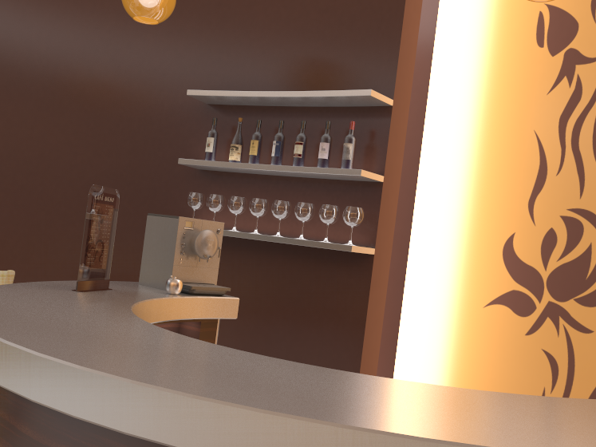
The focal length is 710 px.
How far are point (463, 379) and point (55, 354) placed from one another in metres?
3.47

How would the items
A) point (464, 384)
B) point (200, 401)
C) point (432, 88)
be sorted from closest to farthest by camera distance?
1. point (200, 401)
2. point (464, 384)
3. point (432, 88)

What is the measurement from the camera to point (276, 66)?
15.0 feet

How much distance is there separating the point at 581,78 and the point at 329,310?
78.4 inches

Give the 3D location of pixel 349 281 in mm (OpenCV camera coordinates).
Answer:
(305, 341, 4163)

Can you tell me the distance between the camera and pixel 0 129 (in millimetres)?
5209

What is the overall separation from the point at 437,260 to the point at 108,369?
3579 mm

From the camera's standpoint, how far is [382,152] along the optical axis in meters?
4.11

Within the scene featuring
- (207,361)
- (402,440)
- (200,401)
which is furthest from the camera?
(207,361)

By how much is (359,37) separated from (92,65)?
201 cm

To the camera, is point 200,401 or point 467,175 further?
point 467,175

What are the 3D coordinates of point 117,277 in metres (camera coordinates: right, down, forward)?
(-1.26, 0.38, 4.94)

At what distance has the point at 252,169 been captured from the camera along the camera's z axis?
432cm

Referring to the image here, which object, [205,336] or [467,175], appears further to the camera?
[467,175]

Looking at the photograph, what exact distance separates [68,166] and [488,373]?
321 cm

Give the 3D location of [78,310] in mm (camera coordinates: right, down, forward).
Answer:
(-672, 265, 2164)

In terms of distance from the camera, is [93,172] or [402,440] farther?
[93,172]

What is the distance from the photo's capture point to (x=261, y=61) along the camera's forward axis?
4.64 meters

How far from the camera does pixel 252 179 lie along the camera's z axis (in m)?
4.59

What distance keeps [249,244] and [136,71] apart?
1521 millimetres

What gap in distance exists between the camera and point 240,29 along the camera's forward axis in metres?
4.73

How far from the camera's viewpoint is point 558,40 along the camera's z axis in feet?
13.9

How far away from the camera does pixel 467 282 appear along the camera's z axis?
4512mm
